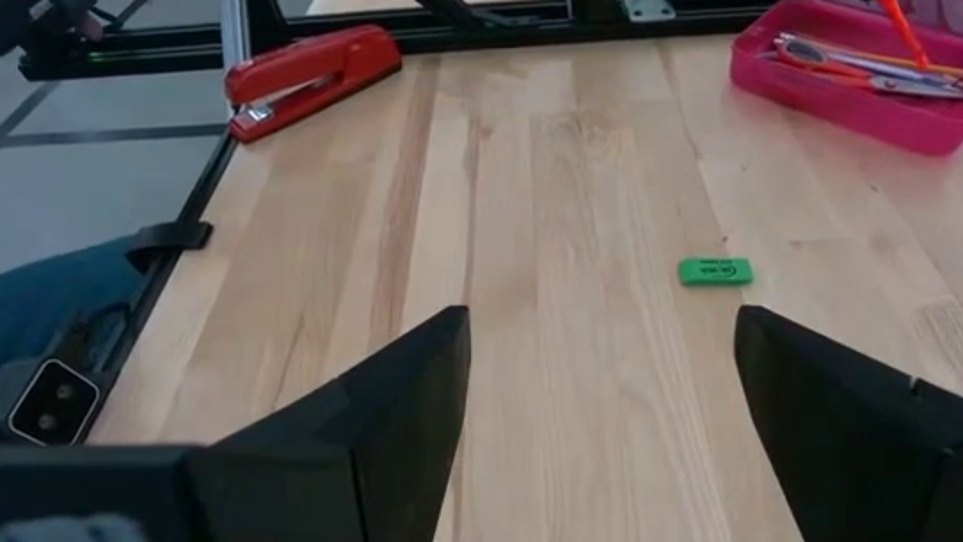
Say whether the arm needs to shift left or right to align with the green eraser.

right

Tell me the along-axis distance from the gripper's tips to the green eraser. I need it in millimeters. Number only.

271

